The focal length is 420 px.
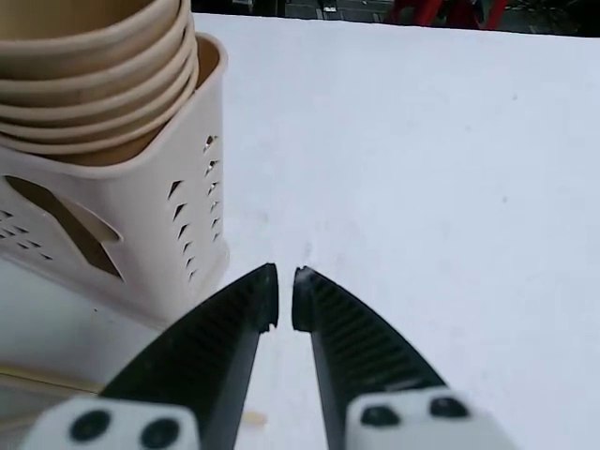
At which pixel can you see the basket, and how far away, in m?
(140, 234), 0.159 m

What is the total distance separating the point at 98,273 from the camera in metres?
0.217

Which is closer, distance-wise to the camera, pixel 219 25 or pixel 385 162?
pixel 385 162

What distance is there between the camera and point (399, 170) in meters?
0.347

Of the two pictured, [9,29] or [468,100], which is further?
[468,100]

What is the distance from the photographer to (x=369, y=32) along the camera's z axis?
1.447 ft

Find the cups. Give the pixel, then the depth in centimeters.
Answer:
[94,56], 10.5 centimeters

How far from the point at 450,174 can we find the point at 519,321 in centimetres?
12.7

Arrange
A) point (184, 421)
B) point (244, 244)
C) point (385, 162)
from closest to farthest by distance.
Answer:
1. point (184, 421)
2. point (244, 244)
3. point (385, 162)

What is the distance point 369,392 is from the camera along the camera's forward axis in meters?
0.086

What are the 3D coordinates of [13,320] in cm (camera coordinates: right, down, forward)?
(-17.2, 5.5, 24.6)

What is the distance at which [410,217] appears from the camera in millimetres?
323

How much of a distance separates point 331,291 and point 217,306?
1.30 inches

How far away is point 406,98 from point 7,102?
1.121 feet

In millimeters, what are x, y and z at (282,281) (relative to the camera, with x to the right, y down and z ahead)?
(-18, 38, 282)

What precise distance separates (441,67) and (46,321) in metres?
0.400

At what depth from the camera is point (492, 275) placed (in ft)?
1.001

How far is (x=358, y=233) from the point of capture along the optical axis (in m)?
0.310

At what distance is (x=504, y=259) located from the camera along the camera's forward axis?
314mm
